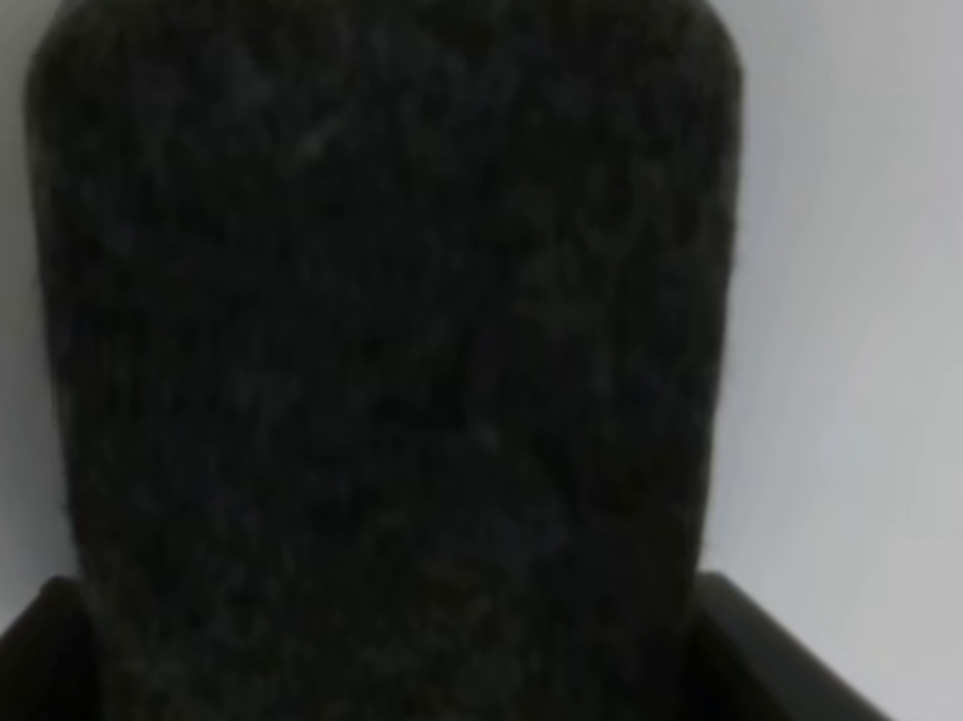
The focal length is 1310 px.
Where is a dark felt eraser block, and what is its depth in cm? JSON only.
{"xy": [388, 211], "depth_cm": 9.2}
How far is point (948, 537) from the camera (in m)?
0.124
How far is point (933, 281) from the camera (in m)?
0.113
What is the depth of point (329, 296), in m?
0.093
